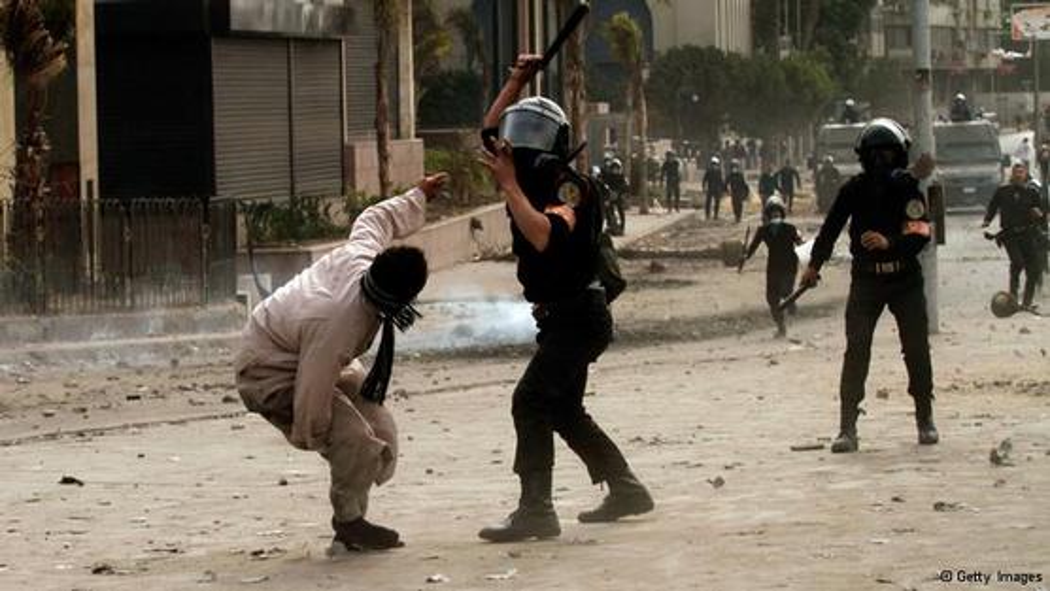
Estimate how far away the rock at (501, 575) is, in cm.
834.4
